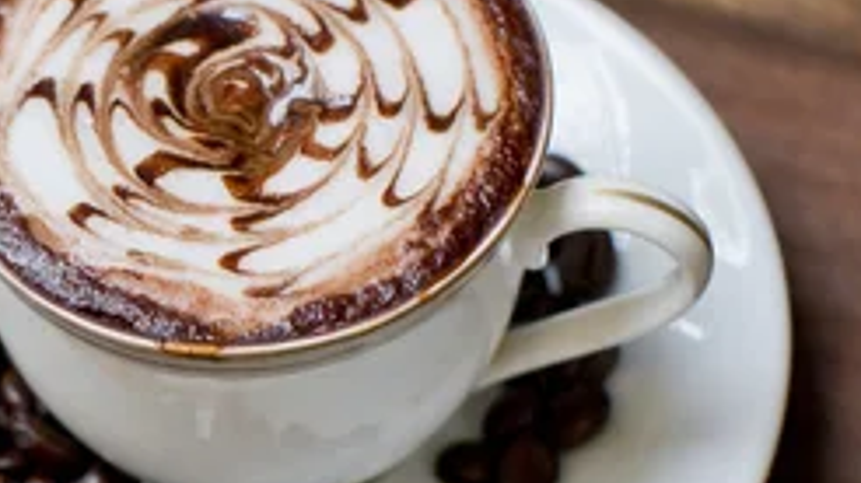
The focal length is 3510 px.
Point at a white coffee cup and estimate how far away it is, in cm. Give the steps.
Position in the image: (341, 369)
Endpoints: (61, 418), (705, 271)
Apparent size = √((705 - 61)² + (418 - 271)²) = 661 px
Physical size ≈ 8.8 cm
Distance from the camera = focal length × physical size / apparent size = 3510 × 8.8 / 661 = 46.7 cm
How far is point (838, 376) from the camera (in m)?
0.515
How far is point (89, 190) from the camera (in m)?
0.464
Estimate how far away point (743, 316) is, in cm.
49.7
